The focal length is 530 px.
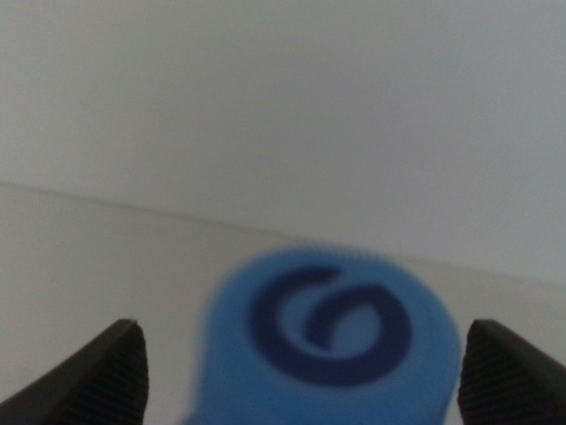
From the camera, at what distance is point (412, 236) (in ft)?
1.11

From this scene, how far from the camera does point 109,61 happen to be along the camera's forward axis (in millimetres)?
302

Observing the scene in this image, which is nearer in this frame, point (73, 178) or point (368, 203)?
point (368, 203)

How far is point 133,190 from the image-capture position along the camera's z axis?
0.35 m

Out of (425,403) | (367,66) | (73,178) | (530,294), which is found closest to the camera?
(425,403)

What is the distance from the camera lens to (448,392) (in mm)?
259

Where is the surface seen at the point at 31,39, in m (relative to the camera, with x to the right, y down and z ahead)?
(-0.143, -0.098, 0.302)

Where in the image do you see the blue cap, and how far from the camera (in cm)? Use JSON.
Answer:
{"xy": [333, 337], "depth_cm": 28.1}

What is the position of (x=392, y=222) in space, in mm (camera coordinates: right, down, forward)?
(68, 6, 336)

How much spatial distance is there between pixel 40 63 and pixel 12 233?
10.5cm

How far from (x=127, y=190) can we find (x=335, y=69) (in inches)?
6.29

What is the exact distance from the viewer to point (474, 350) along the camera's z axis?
0.11 meters

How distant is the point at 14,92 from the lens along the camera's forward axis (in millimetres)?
324

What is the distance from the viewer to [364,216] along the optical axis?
0.34 m

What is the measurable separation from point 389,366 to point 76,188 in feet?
0.77

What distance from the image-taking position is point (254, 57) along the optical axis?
0.947 feet

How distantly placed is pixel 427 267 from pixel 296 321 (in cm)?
10.1

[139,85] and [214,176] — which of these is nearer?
[139,85]
